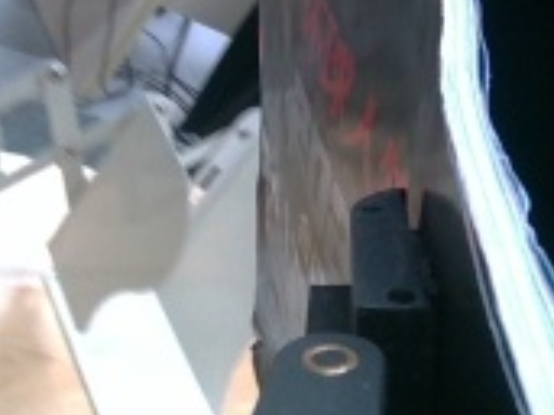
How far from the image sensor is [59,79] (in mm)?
390

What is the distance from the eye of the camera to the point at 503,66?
1.43 m

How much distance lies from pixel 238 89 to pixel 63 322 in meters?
1.28

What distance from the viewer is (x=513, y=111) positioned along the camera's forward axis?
4.625 feet

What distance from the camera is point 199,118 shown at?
5.848 feet

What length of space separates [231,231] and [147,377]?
112 millimetres

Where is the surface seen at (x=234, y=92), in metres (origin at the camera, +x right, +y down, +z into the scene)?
(-0.095, -0.276, 1.708)

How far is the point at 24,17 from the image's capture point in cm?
201.2

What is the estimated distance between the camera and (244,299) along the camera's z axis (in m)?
0.48

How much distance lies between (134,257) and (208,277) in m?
0.10

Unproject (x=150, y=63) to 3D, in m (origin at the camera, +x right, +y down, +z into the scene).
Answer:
(-0.373, -0.436, 2.177)

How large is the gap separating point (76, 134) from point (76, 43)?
61.26 inches

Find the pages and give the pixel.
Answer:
[474, 173]

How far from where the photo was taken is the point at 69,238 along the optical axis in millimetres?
466

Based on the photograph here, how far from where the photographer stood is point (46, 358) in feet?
1.45
